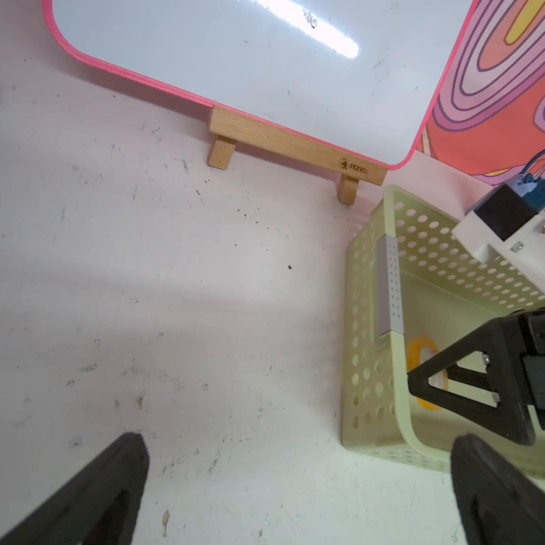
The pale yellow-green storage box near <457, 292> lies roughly 35.0 centimeters from the fingertips.
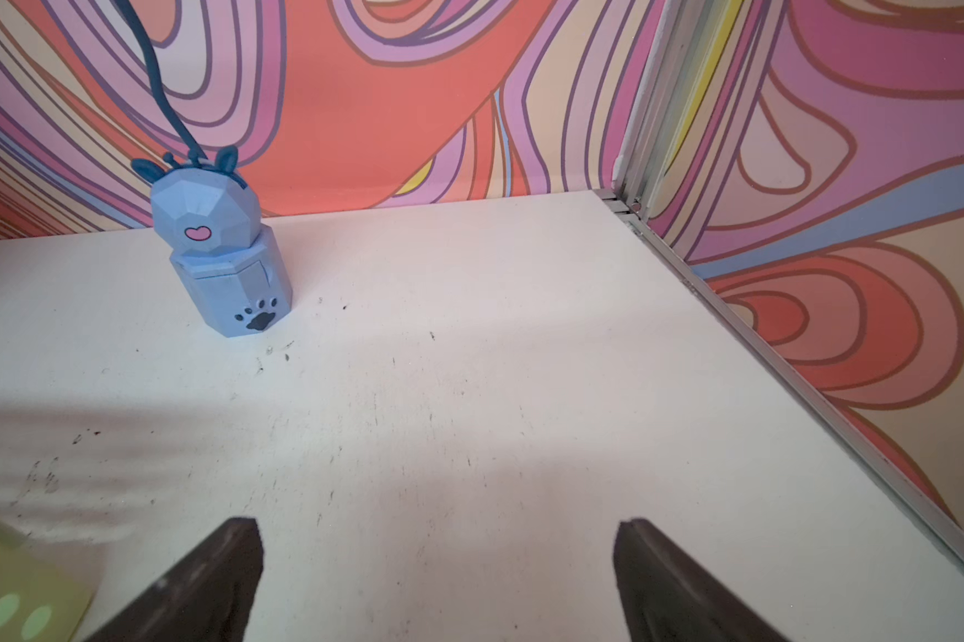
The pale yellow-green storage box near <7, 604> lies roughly 15.3 centimeters from the fingertips.
